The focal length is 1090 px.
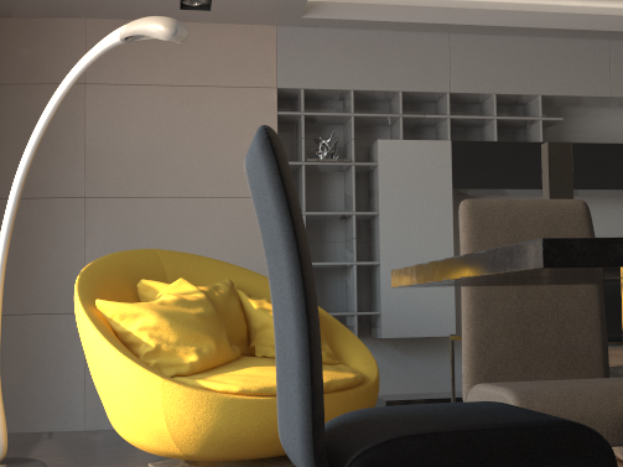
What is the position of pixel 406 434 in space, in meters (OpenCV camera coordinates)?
(0.15, 0.31, 1.67)

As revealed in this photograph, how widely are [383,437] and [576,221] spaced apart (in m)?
1.41

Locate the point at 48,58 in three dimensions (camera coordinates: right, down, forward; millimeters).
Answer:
(-1578, -1064, 6874)

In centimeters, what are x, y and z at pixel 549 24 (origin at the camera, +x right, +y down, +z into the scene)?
(156, -138, 702)

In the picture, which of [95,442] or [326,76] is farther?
[326,76]

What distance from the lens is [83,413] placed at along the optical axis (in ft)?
22.0

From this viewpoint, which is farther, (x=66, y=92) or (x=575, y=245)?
(x=66, y=92)

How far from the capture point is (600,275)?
179 centimetres

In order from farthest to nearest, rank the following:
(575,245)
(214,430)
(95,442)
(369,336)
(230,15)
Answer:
(369,336)
(230,15)
(95,442)
(214,430)
(575,245)

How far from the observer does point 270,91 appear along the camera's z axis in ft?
22.9

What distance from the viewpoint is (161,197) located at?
7238 mm

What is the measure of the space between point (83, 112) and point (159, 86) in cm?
48

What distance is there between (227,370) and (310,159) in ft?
8.04

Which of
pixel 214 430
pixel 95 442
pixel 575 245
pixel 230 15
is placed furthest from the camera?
pixel 230 15

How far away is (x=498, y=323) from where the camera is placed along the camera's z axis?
280 centimetres

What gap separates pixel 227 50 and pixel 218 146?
0.62 meters

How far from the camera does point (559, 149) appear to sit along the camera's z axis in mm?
3884

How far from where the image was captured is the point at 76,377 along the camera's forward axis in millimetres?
6728

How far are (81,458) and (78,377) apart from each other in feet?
4.54

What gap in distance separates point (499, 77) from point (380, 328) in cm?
185

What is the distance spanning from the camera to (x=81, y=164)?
22.4ft

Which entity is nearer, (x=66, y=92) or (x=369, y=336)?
(x=66, y=92)

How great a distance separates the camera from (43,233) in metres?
6.80
